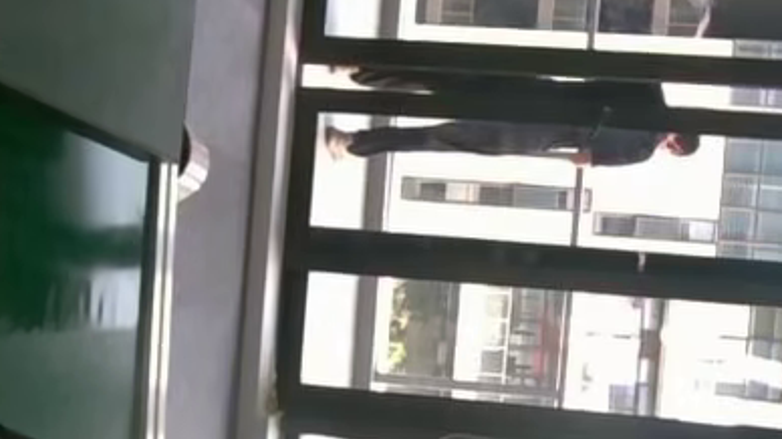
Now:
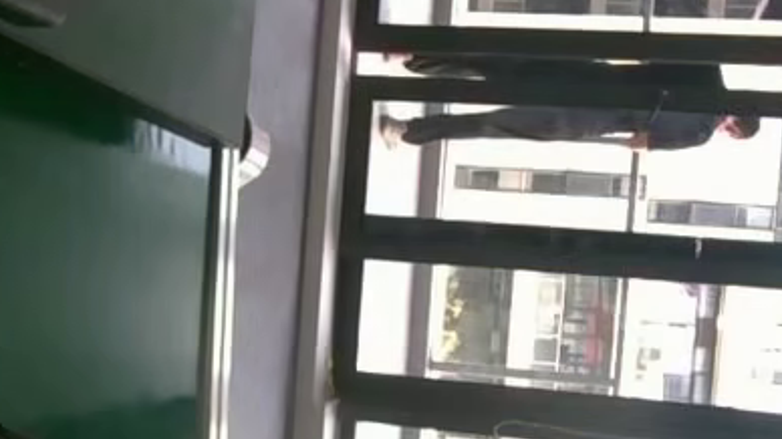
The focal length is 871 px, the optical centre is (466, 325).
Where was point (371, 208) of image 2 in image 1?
[317, 220]
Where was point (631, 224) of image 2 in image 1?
[576, 237]
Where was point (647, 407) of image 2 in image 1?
[593, 419]
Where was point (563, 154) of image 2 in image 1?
[509, 167]
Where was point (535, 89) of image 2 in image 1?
[480, 104]
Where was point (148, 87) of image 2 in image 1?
[82, 103]
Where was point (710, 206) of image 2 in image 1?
[654, 220]
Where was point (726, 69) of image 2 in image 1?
[668, 87]
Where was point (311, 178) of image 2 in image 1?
[255, 190]
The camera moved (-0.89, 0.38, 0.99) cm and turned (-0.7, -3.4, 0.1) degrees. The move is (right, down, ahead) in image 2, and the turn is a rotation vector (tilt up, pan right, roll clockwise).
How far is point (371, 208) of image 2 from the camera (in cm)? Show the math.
In image 1: (317, 220)
Lens distortion: small
With the camera's turn undone = (317, 220) rotated by (0.7, 3.4, -0.1) degrees = (369, 210)
Disparity in x = 369 - 371 = -2 px, too small to triangulate
Depth ~ 298.1 cm
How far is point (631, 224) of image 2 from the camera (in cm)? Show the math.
In image 1: (576, 237)
Lens distortion: small
With the camera's turn undone = (576, 237) rotated by (0.7, 3.4, -0.1) degrees = (629, 225)
Disparity in x = 629 - 631 = -2 px, too small to triangulate
Depth ~ 281.6 cm
